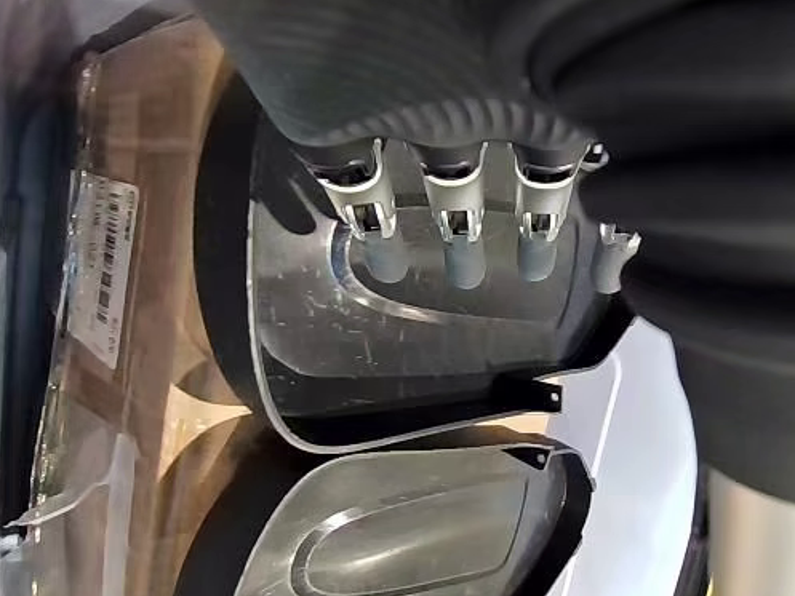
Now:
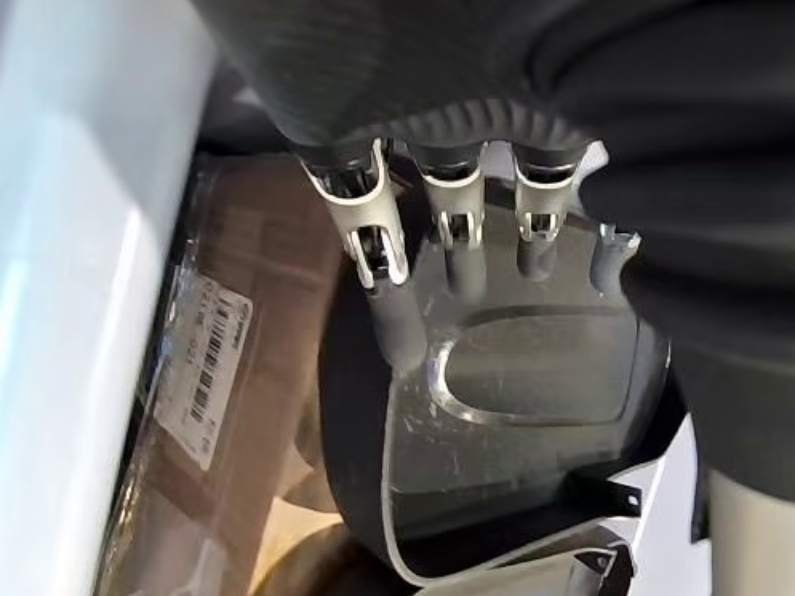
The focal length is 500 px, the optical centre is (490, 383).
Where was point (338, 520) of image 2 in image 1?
[246, 410]
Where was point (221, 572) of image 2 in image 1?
[133, 463]
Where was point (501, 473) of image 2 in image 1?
[421, 367]
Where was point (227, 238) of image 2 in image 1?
[111, 130]
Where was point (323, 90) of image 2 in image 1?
on the gripper
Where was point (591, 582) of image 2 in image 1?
[550, 497]
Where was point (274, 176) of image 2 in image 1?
[144, 53]
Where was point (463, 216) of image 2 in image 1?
on the gripper
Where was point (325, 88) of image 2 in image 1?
on the gripper
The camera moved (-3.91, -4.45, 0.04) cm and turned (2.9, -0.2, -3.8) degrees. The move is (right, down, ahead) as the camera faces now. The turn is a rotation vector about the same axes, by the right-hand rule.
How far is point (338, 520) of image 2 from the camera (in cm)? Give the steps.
In image 1: (246, 410)
Lens distortion: small
Without the rotation = (246, 410) rotated by (-2.9, 0.2, 3.8) degrees = (245, 419)
Disparity in y = 419 - 520 = -101 px
Pixels from centre = 419 - 383 = 36 px
Depth = (focal length * move down - pixels from centre * move ahead) / disparity = (500 * (-4.45) - 36 * 0.04) / (-101) = (-2225 - 1.44) / (-101) = -2226.44 / (-101) = 22.0 cm
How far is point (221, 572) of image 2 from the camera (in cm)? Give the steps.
In image 1: (133, 463)
Lens distortion: small
Without the rotation = (133, 463) rotated by (-2.9, 0.2, 3.8) degrees = (127, 465)
Disparity in y = 465 - 572 = -107 px
Pixels from centre = 465 - 383 = 82 px
Depth = (focal length * move down - pixels from centre * move ahead) / disparity = (500 * (-4.45) - 82 * 0.04) / (-107) = (-2225 - 3.28) / (-107) = -2228.28 / (-107) = 20.8 cm
